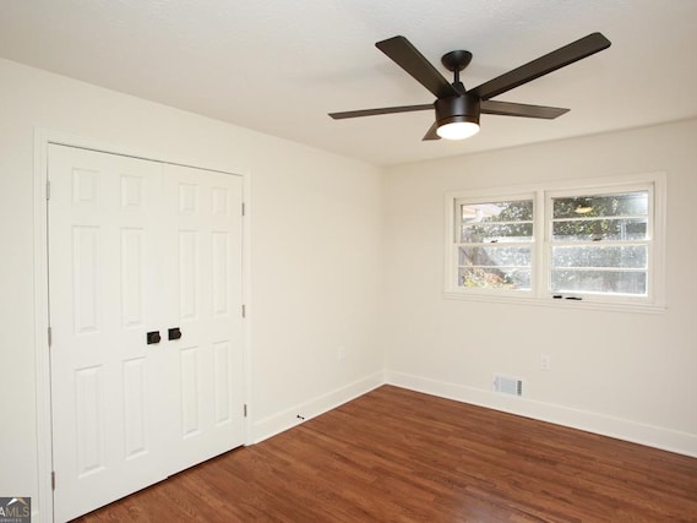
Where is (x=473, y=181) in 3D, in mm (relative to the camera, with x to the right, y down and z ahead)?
(1254, -800, 4041)

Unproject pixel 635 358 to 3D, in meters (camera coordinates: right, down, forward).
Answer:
(2.32, 0.78, 3.26)

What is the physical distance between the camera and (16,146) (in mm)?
2063

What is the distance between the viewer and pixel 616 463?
114 inches

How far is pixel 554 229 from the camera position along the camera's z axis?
3685 millimetres

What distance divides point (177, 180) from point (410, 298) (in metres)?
2.75

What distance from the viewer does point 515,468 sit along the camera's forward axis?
2.82 m

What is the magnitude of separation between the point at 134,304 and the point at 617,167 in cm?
380

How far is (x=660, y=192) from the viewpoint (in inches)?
124

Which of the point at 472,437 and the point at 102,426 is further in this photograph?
the point at 472,437

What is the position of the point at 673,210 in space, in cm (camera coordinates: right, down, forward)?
(250, -40, 311)

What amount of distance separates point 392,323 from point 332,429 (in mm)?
1535

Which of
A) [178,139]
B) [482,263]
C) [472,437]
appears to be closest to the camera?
[178,139]

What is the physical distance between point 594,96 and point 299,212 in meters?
2.34

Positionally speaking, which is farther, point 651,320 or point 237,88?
point 651,320

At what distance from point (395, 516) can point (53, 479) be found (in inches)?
75.2

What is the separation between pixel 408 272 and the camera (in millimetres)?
4505

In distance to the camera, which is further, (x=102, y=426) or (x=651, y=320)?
(x=651, y=320)

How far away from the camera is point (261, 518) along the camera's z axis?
2.29 metres

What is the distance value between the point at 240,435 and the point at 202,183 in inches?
76.6

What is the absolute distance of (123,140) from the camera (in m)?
2.46

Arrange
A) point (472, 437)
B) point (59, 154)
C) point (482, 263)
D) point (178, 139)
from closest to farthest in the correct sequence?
point (59, 154)
point (178, 139)
point (472, 437)
point (482, 263)

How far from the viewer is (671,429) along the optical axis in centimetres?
312
